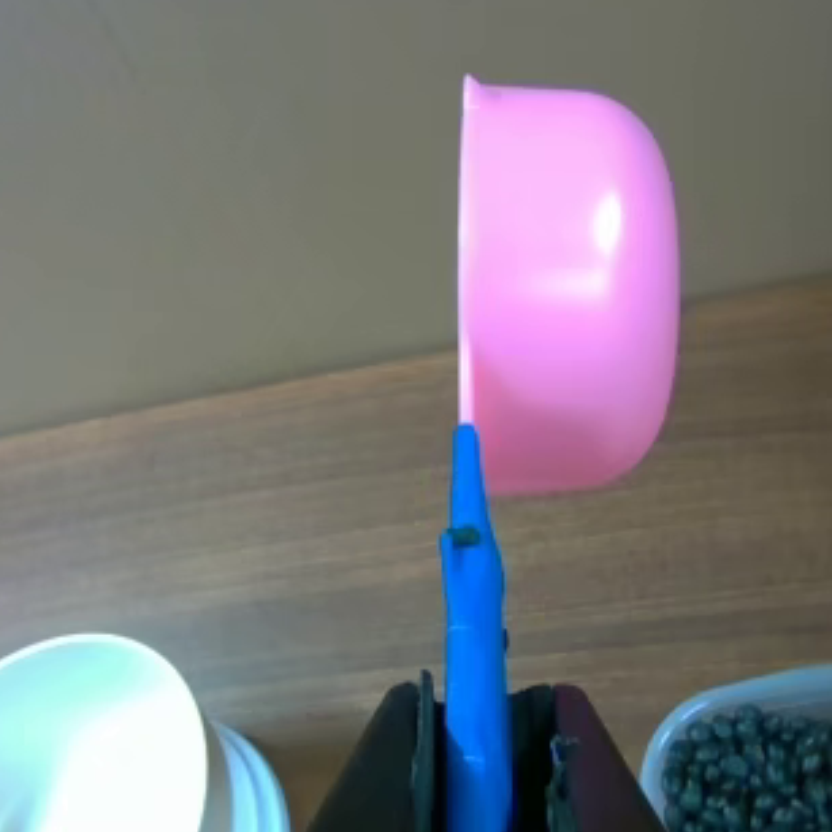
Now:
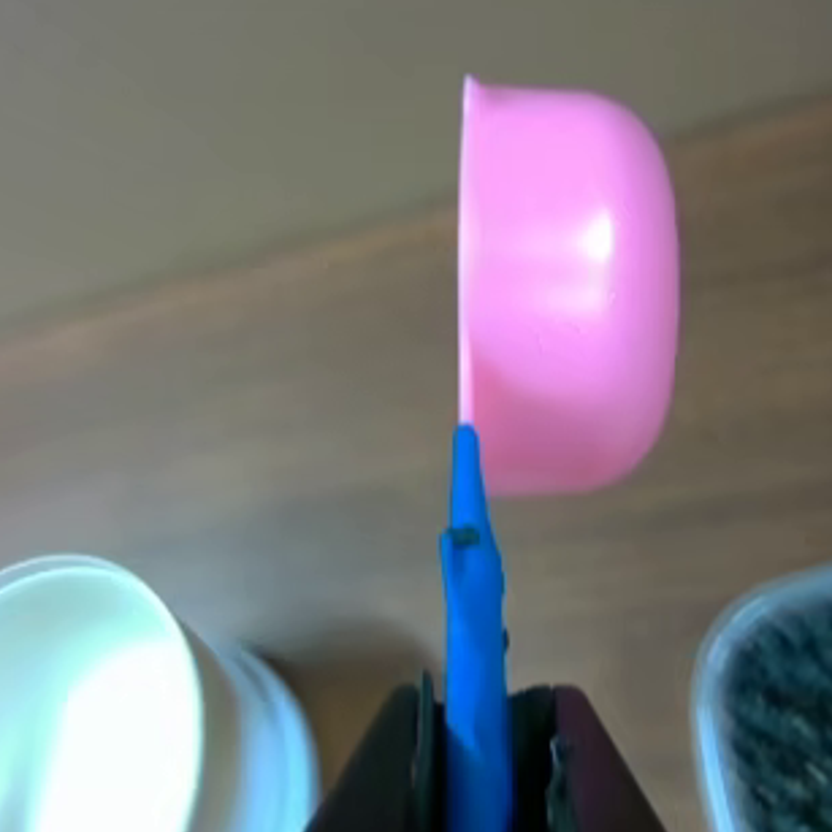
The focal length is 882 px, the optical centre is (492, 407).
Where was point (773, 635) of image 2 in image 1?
[704, 730]
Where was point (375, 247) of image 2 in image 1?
[377, 378]
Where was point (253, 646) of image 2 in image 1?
[239, 727]
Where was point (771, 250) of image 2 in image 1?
[720, 411]
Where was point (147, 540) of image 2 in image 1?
[144, 624]
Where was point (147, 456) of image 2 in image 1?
[151, 547]
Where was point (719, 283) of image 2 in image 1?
[675, 435]
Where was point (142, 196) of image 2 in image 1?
[176, 315]
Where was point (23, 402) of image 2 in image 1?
[34, 488]
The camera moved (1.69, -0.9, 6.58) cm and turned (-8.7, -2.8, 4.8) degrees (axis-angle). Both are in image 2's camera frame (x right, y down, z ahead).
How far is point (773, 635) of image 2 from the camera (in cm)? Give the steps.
Match in image 1: (704, 730)
Lens distortion: small
Corrected for the turn = (704, 730) rotated by (8.7, 2.8, -4.8) degrees = (761, 569)
Shift in y = 569 - 635 = -66 px
Pixels from centre = 569 - 407 = 162 px
Depth = (focal length * move down - pixels from centre * move ahead) / shift = (882 * (-0.9) - 162 * 6.58) / (-66) = (-793.8 - 1065.96) / (-66) = -1859.76 / (-66) = 28.2 cm
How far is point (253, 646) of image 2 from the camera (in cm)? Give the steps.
Match in image 1: (239, 727)
Lens distortion: small
Corrected for the turn = (239, 727) rotated by (8.7, 2.8, -4.8) degrees = (315, 597)
Shift in x = 315 - 253 = 62 px
Pixels from centre = 315 - 492 = -177 px
Depth = (focal length * move right - pixels from centre * move ahead) / shift = (882 * 1.69 - (-177) * 6.58) / 62 = (1490.58 - (-1164.66)) / 62 = 2655.24 / 62 = 42.8 cm
